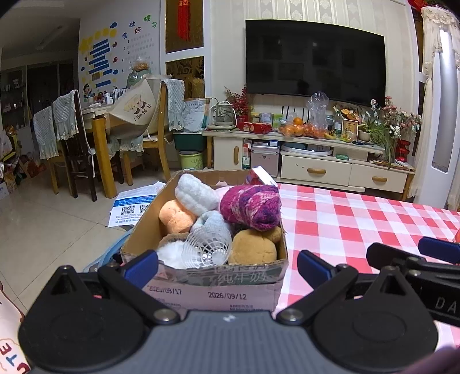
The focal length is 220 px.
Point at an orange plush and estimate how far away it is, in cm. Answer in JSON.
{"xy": [178, 220], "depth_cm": 34.1}
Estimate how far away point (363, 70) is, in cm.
112.9
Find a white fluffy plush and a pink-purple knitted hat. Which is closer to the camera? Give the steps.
White fluffy plush: pixel (197, 196), depth ≈ 33.8 cm
Pink-purple knitted hat: pixel (254, 206), depth ≈ 24.7 cm
Compare the depths: 24.7 < 33.8
Closer to the camera: pink-purple knitted hat
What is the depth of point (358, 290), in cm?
7.7
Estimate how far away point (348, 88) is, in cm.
124.1
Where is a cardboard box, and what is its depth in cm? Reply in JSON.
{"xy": [226, 287], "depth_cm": 21.9}
